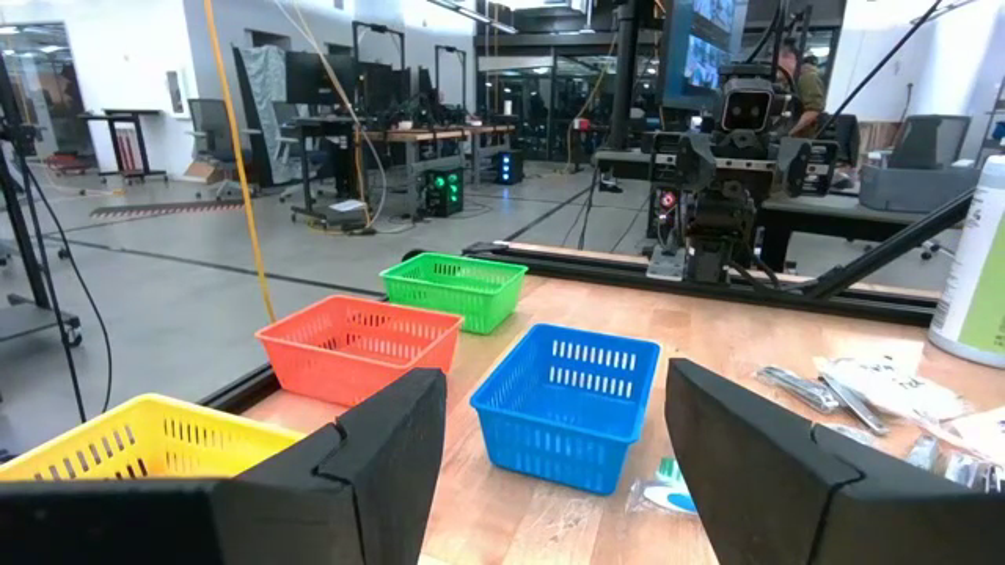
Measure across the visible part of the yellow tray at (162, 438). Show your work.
True size ≈ 13.9 cm
Opposite edges: (54, 438), (301, 433)
Apparent size = √((301 − 54)² + (438 − 433)²) = 247 px
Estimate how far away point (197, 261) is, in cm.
350.9
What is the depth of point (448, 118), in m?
5.399
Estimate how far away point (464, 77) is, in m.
5.626
